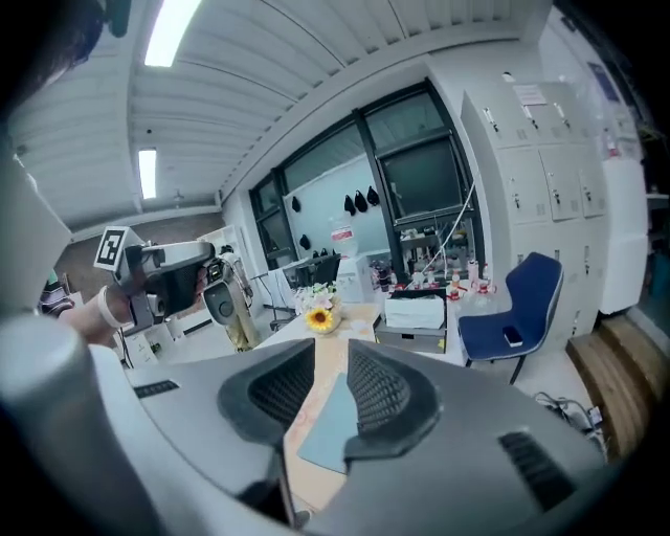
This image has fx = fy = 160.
| greater camera distance (the point at 319,196, the point at 300,333) | point at 319,196 |
| nearer to lens (the point at 331,133 / the point at 217,241) | point at 331,133 |
| sensor-to-point at 344,184 distance (meters) | 1.96 |
| distant one of the point at 318,127, the point at 223,214 | point at 223,214 |
